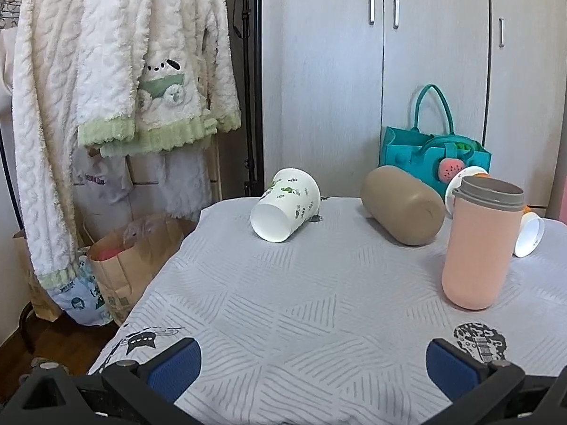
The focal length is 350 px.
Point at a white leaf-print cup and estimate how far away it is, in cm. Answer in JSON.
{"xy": [291, 200], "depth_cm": 39.5}
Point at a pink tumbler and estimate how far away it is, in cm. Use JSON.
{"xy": [485, 230], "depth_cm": 25.7}
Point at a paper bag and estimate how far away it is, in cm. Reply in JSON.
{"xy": [122, 268], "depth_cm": 89.6}
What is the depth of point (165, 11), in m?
0.538
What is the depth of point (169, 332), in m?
0.262
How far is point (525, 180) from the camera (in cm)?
104.3
